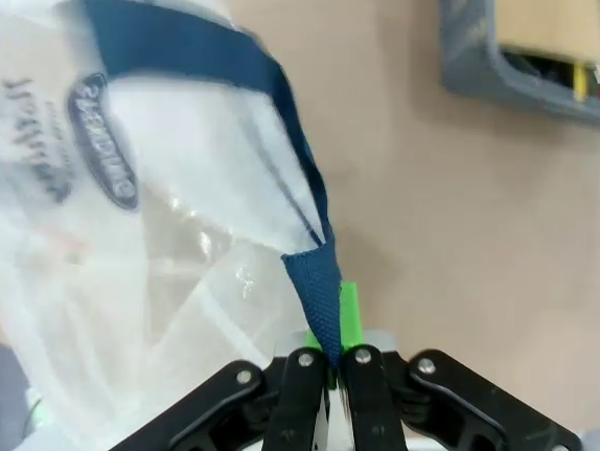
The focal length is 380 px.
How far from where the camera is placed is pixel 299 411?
0.084 m

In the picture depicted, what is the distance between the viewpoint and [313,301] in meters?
0.118

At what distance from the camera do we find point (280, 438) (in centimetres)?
7.6

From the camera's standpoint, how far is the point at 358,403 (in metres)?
0.085

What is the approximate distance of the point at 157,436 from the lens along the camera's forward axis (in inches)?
3.01

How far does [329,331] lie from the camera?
114mm
